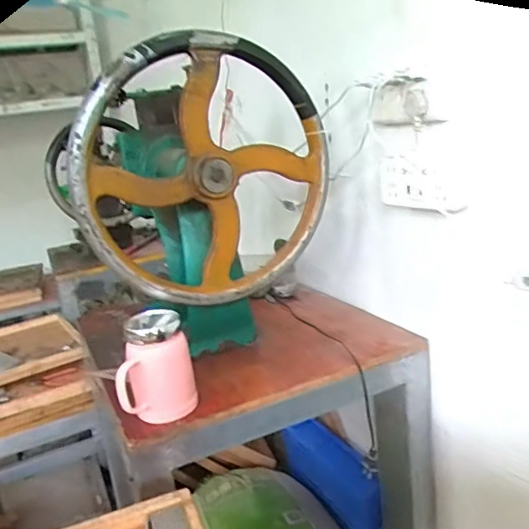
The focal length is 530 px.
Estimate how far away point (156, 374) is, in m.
0.709
